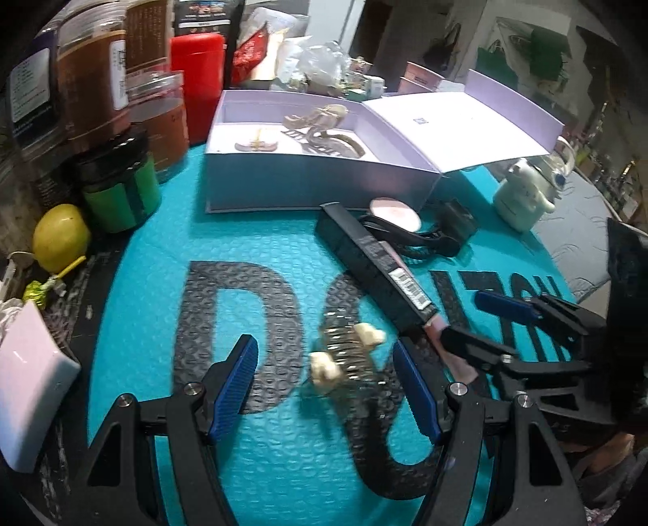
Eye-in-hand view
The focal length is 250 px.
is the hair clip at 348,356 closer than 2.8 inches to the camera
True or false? false
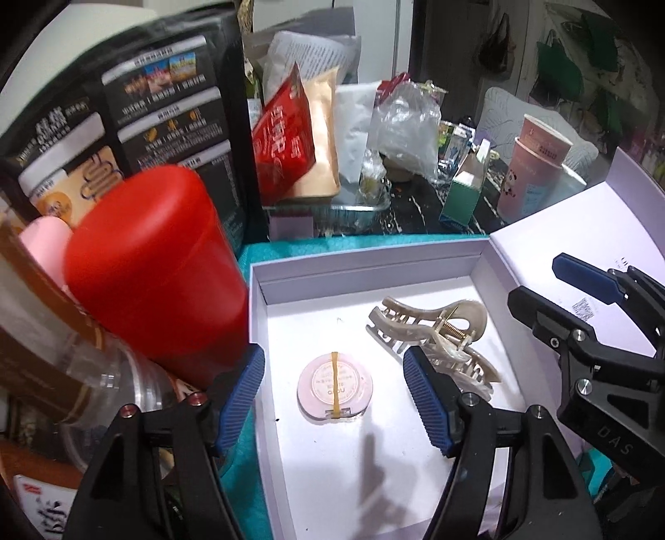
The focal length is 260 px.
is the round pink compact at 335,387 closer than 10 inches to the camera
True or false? true
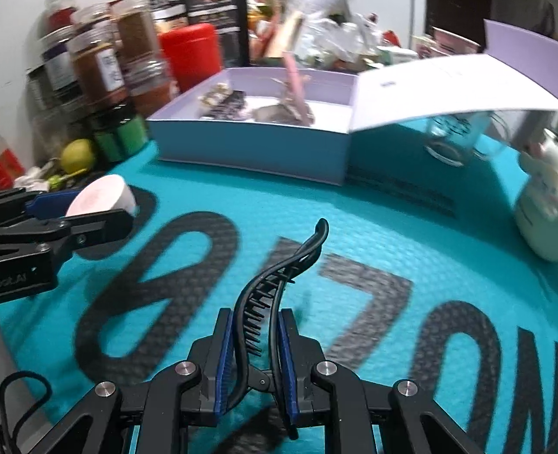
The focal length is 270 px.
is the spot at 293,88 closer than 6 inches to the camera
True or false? false
